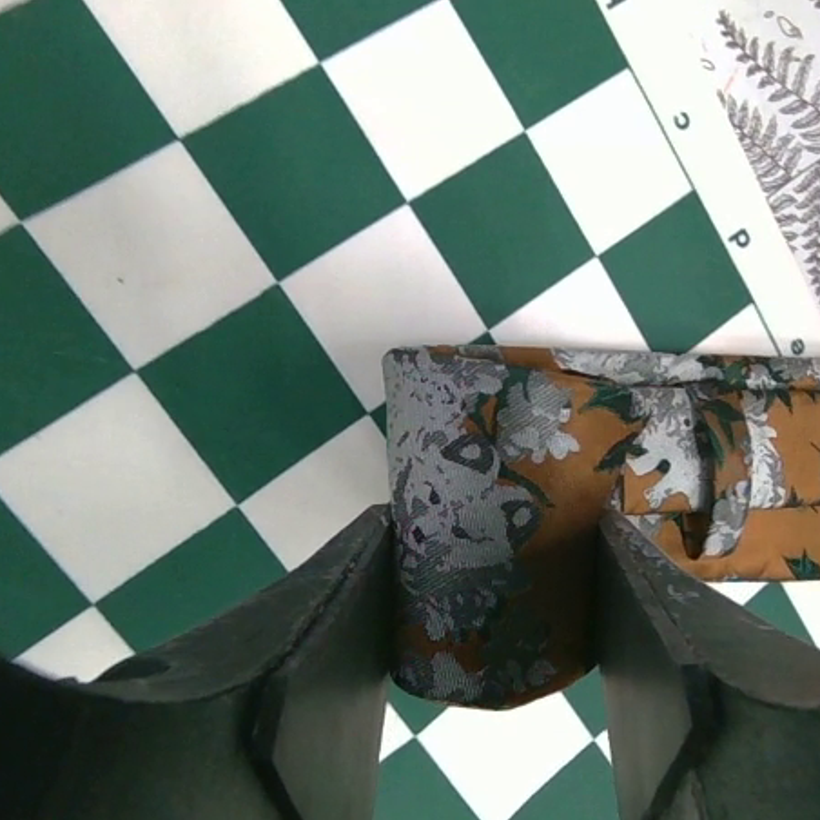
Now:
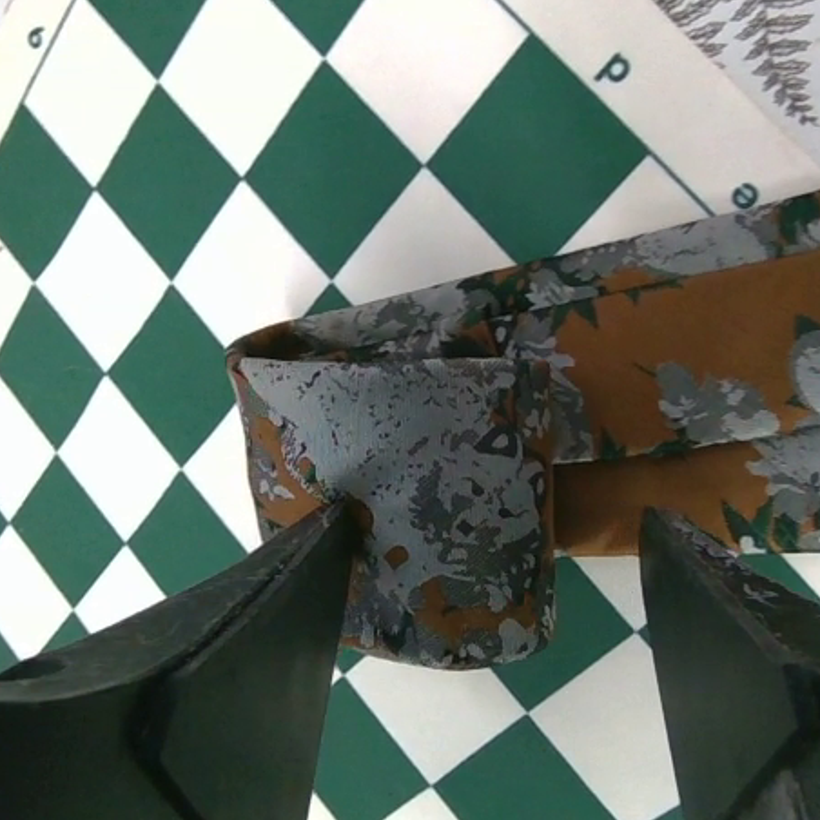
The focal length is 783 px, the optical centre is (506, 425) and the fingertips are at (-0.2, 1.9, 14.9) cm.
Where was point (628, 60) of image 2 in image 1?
[749, 236]
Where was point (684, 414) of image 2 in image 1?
out of view
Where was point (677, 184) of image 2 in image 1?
[763, 327]
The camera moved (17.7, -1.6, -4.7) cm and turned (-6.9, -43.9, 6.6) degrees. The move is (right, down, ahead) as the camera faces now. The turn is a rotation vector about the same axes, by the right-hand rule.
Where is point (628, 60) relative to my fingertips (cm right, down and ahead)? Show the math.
Same point in image 1: (749, 236)
Lens distortion: small
Corrected for the turn = (749, 236) rotated by (6.9, 43.9, -6.6) degrees = (1919, -236)
Parallax in x = 1919 - 628 = 1291 px
Pixels from centre = 1919 - 506 = 1413 px
Depth = (focal length * move right - pixels from centre * move ahead) / parallax = (783 * 17.7 - 1413 * (-4.7)) / 1291 = (13859.1 - (-6641.1)) / 1291 = 20500.2 / 1291 = 15.9 cm
Right of the camera = (x - centre x) * depth / focal length = (628 - 506) * 15.9 / 783 = 2.5 cm
Down from the camera = (y - centre y) * depth / focal length = (60 - 425) * 15.9 / 783 = -7.4 cm
Offset = (right, down, depth) - fingertips = (2.5, -7.4, 15.9) - (-0.2, 1.9, 14.9) = (2.7, -9.3, 1.0) cm
Between the fingers? no
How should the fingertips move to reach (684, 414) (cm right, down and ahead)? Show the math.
Same point in image 1: out of view, so can't triangulate
Estimated depth: about 15.4 cm
Right of the camera = (x - centre x) * depth / focal length = (684 - 506) * 15.4 / 783 = 3.5 cm
Down from the camera = (y - centre y) * depth / focal length = (414 - 425) * 15.4 / 783 = -0.2 cm
Offset = (right, down, depth) - fingertips = (3.5, -0.2, 15.4) - (-0.2, 1.9, 14.9) = (3.7, -2.1, 0.5) cm
Between the fingers? no
